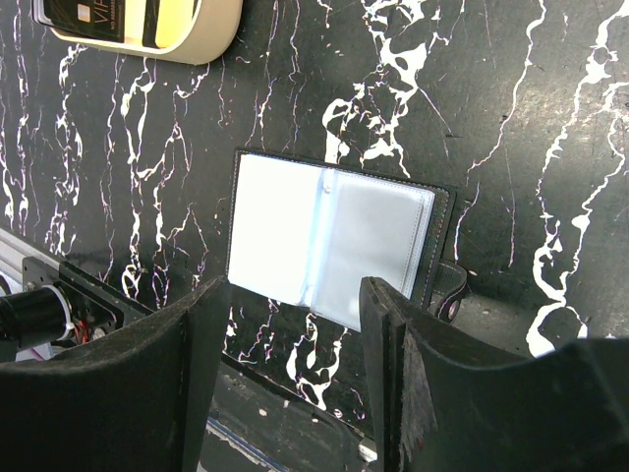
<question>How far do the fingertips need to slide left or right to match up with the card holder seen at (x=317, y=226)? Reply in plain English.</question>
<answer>1.1 cm right.</answer>
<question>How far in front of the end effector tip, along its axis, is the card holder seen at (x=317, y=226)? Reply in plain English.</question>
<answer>Around 8.7 cm forward.</answer>
